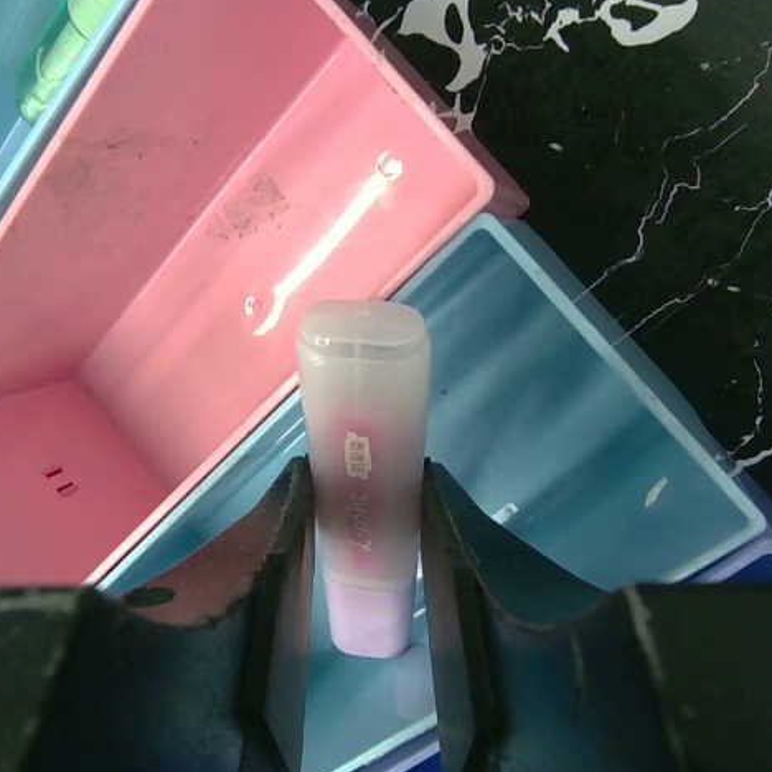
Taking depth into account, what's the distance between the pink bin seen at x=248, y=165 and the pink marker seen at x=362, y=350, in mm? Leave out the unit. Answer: 111
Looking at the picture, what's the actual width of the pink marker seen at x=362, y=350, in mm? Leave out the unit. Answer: 21
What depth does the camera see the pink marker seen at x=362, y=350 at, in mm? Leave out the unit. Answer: 109
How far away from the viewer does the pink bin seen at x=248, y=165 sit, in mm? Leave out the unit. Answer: 195
